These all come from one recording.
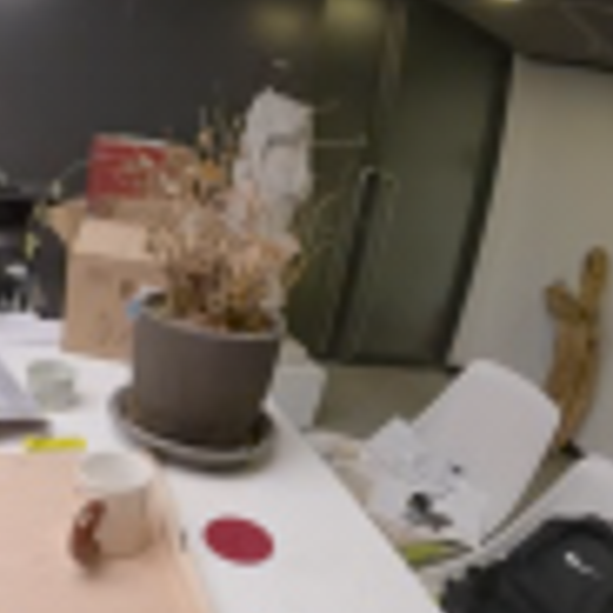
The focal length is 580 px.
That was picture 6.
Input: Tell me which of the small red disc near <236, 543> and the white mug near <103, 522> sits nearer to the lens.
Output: The white mug is closer.
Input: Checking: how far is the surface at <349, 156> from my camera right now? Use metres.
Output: I'd say 3.6 m.
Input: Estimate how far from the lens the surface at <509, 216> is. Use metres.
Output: Roughly 4.2 m.
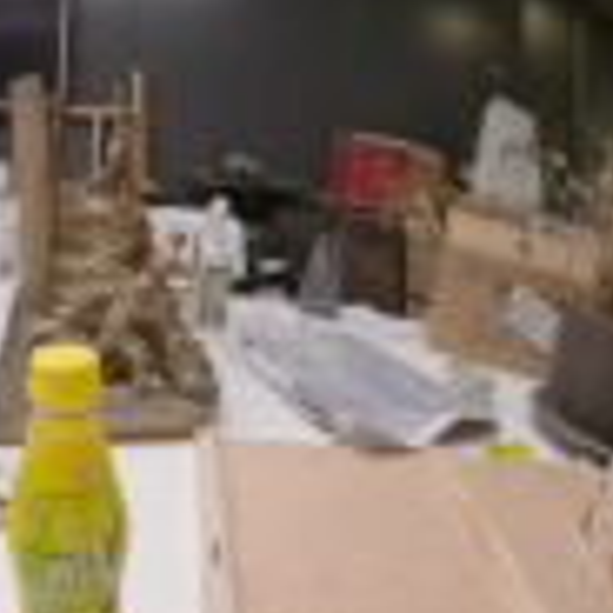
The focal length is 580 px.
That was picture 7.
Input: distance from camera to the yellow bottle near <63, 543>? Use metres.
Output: The depth is 0.2 m.
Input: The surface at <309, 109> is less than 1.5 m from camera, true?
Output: no
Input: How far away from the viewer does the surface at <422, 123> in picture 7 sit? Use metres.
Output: 2.8 m or so.
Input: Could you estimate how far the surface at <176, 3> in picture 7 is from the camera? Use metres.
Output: The depth is 2.4 m.
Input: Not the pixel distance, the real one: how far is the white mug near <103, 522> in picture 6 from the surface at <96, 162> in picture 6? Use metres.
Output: I get 2.0 m.
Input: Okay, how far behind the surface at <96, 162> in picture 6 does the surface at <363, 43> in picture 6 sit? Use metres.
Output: About 1.2 m.
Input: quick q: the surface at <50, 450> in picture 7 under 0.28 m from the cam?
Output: yes
